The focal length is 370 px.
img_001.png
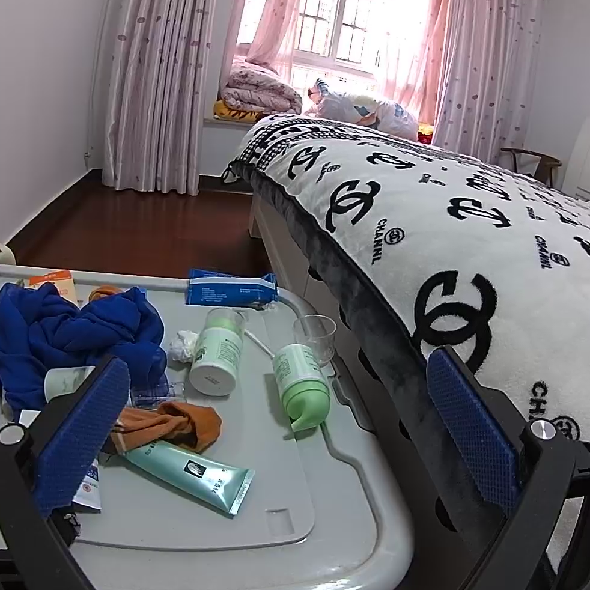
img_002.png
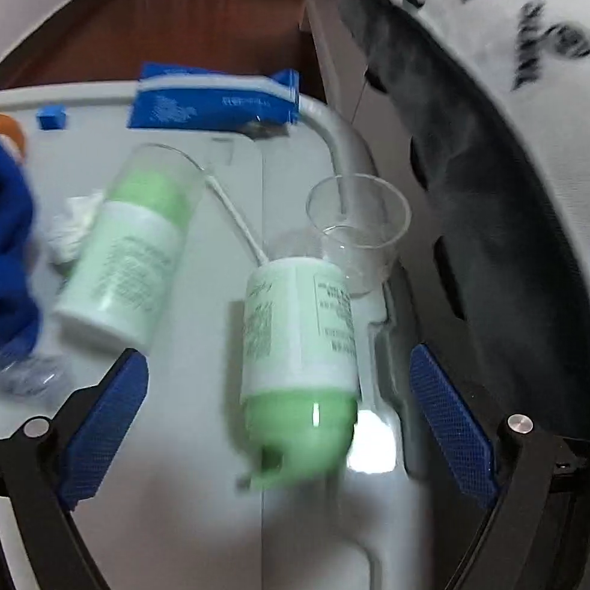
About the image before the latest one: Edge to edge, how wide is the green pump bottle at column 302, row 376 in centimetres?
About 4.6 cm
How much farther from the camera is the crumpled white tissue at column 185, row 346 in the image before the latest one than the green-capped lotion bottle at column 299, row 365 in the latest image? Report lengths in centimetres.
25.0 cm
